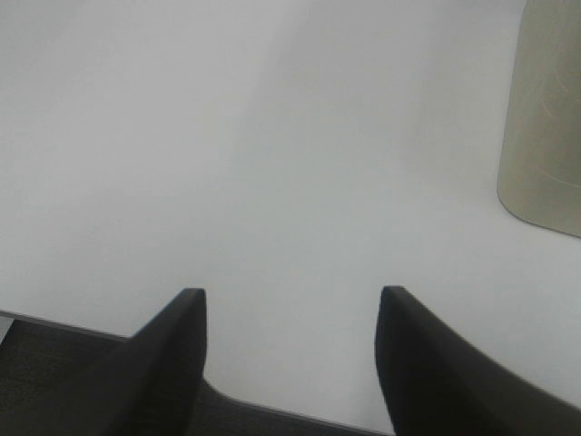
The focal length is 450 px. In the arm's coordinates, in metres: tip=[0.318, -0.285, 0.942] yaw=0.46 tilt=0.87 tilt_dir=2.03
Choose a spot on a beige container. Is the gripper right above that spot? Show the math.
Beige container: at (539, 174)
Going straight down, the gripper lands at: (283, 401)
Error right in the image ≈ 0.187 m
Error up in the image ≈ 0.147 m
Image right, in the arm's axes = (cos(yaw), sin(yaw)) = (cos(0.46), sin(0.46)) = (0.896, 0.444)
Image up, in the arm's axes = (-sin(yaw), cos(yaw)) = (-0.444, 0.896)
Move = error right × image right + error up × image up = 0.187 × (0.896, 0.444) + 0.147 × (-0.444, 0.896) = (0.102, 0.215) m
New position = tip + move = (0.318, -0.285) + (0.102, 0.215) = (0.420, -0.070) m
Length of the move = √(0.102² + 0.215²) = 0.238 m
Lined up (within 0.02 m)? 0.238 ≥ 0.02, so no
